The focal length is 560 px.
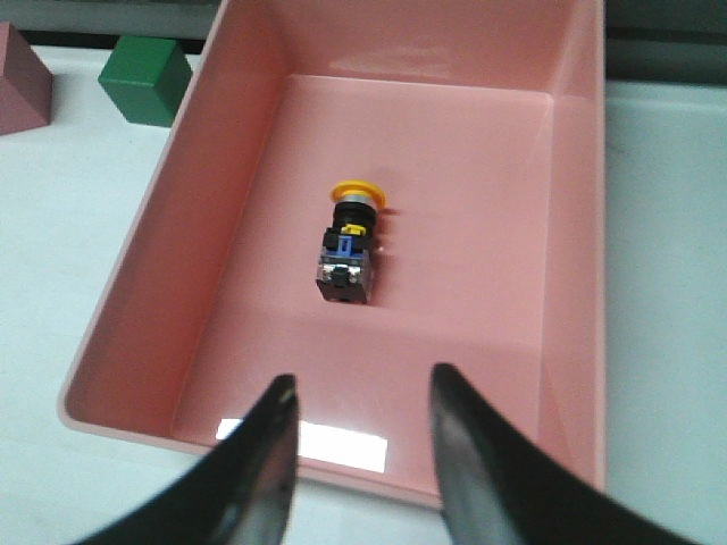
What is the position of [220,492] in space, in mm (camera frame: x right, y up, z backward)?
(-18, -30, -71)

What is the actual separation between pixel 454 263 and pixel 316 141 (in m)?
0.147

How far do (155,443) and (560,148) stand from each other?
12.14 inches

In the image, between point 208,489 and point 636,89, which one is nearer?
point 208,489

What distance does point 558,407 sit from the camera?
290mm

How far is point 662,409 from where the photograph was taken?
1.062 feet

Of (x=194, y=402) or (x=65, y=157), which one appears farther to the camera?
(x=65, y=157)

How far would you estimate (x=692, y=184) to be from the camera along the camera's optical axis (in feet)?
1.279

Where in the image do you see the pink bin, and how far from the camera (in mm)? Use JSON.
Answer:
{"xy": [147, 234], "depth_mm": 301}

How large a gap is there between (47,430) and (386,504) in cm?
21.8

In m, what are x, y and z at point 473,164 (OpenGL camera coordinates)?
(0.083, 0.070, -0.410)

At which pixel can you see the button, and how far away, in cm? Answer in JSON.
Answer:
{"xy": [349, 243], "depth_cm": 34.8}

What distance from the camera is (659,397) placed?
12.88 inches

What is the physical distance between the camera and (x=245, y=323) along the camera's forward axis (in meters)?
0.367

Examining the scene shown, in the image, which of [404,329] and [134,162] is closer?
[404,329]

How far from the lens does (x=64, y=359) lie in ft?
1.235

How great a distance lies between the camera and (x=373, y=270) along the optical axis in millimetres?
378

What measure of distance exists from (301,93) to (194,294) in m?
0.195

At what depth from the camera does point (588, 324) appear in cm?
26.4
